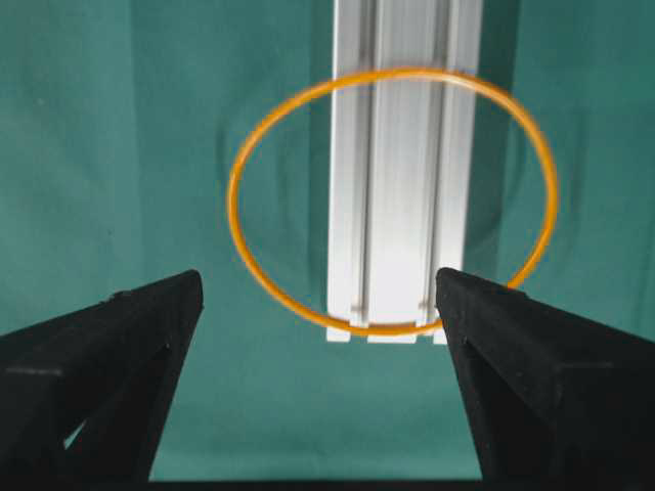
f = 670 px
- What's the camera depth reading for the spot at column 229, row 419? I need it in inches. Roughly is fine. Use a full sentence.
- Relative to the camera, the spot at column 229, row 419 sits at a depth of 16 in.
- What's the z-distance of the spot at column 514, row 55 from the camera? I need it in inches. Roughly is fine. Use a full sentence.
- The camera sees the spot at column 514, row 55 at a depth of 12 in.
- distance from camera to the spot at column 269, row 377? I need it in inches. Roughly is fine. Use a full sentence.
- Seen from the camera, the spot at column 269, row 377 lies at a depth of 15 in.
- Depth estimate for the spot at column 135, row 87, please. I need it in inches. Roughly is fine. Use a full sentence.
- The distance from the camera to the spot at column 135, row 87 is 12 in.
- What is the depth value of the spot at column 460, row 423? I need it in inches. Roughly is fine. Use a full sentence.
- The distance from the camera to the spot at column 460, row 423 is 16 in.
